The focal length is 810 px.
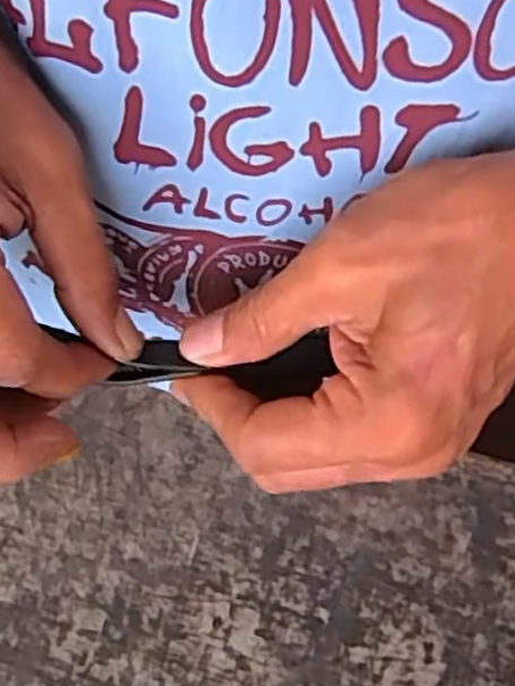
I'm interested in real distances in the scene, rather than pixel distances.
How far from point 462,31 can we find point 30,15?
0.359ft

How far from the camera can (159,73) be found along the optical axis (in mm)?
225

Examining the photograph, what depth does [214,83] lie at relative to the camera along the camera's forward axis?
22.4 centimetres

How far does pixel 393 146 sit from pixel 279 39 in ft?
0.15

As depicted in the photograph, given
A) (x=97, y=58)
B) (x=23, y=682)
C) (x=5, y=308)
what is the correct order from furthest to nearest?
(x=23, y=682), (x=97, y=58), (x=5, y=308)

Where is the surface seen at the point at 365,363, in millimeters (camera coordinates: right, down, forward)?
(28, 6, 214)

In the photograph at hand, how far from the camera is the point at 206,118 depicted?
0.765ft

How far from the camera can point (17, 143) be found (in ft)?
0.68

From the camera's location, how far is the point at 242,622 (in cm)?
43.9

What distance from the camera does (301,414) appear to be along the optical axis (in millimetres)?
219

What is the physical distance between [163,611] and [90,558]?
53 millimetres

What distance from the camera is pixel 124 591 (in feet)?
1.46

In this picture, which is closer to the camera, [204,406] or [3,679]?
[204,406]

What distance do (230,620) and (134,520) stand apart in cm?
8.1

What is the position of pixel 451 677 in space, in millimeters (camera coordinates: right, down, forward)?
(105, 182, 429)

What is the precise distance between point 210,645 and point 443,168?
0.31 m

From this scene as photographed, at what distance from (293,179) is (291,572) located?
27.5cm

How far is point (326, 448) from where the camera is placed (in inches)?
8.48

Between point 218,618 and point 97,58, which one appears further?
point 218,618

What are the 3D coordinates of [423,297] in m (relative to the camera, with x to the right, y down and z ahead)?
(0.041, -0.011, 0.207)

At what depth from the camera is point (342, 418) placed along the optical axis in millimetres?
212

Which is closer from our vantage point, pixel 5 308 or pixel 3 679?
pixel 5 308

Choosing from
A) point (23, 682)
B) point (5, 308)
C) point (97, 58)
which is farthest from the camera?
point (23, 682)
